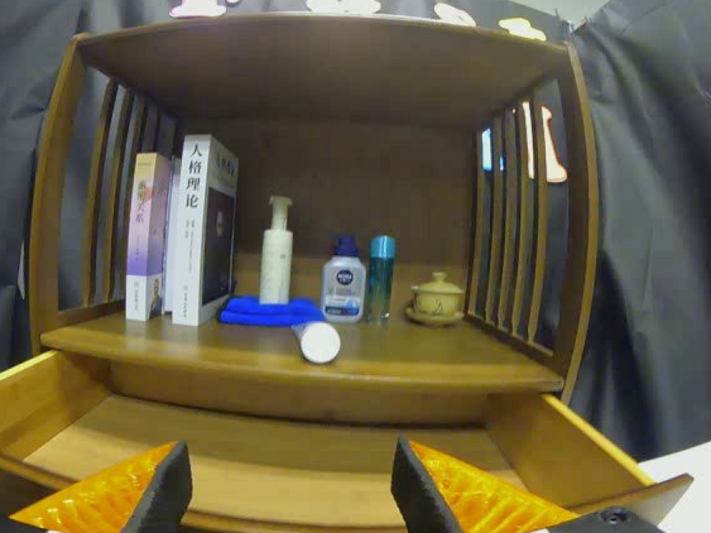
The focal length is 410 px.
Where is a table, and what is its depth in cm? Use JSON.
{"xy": [440, 354], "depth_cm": 42.5}
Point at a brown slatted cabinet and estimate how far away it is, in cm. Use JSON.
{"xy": [315, 195], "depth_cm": 67.9}
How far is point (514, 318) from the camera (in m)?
0.465
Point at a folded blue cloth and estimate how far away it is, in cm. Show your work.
Pixel: (270, 312)
Opposite edges: (221, 310), (322, 314)
Apparent span = sqrt((322 - 221)**2 + (314 - 310)**2) = 101 px
Physical span ~ 13.1 cm
Distance from the camera = focal length * physical span / apparent span = 410 * 13.1 / 101 = 53.2 cm
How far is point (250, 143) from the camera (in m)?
0.682
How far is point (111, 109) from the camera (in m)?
0.456
